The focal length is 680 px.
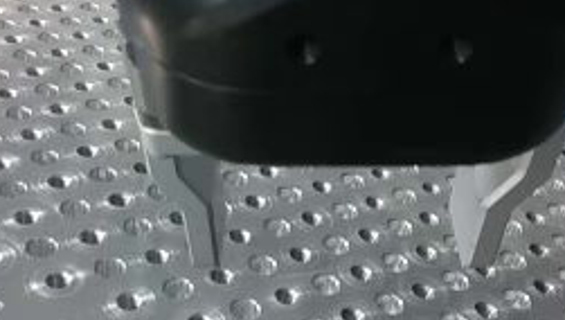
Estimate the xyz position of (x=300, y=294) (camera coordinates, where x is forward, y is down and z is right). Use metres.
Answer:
(0.198, 0.039, 0.005)

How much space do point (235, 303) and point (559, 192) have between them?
0.154m

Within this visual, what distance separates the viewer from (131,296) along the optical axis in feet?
0.606

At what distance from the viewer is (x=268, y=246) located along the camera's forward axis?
0.698ft

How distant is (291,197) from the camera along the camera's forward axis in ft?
0.786

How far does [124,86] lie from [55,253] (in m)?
0.104

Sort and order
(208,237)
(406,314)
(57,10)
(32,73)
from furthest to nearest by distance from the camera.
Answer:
(57,10)
(32,73)
(406,314)
(208,237)

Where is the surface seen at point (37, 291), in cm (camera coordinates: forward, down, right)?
(18.0, 3.5, -6.5)

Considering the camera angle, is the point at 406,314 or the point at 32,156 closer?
the point at 406,314

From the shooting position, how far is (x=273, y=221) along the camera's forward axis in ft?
0.738

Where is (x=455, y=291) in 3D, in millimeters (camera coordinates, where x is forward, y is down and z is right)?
(212, 41, 55)

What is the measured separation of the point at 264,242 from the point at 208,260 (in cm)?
3.7

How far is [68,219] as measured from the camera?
0.674ft

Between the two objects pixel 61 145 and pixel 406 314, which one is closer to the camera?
pixel 406 314

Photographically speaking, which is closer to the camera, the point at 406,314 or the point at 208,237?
the point at 208,237

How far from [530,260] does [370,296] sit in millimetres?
67

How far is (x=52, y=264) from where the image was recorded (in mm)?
189

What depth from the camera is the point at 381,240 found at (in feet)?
0.745

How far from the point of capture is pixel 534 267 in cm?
23.1

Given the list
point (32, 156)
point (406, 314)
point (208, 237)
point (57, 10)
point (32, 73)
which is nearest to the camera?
point (208, 237)

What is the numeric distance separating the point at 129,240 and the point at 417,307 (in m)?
0.089

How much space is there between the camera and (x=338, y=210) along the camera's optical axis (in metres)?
0.238

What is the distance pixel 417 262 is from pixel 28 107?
0.149 m
